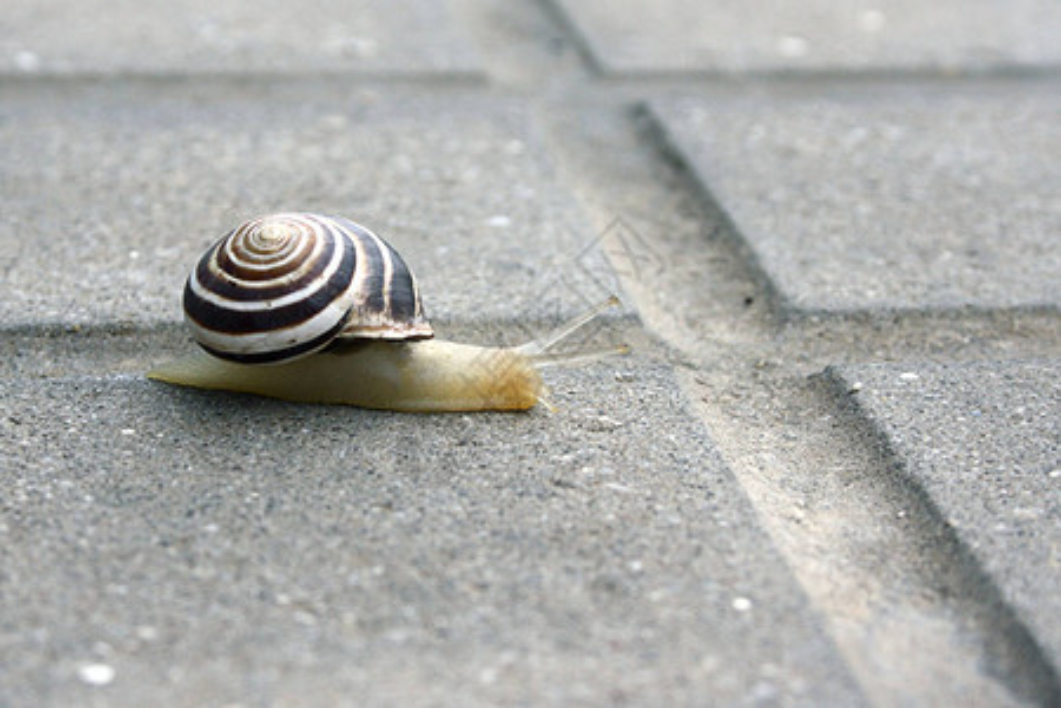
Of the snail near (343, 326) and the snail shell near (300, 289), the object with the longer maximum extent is the snail.
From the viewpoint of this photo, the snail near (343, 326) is 19 cm away.
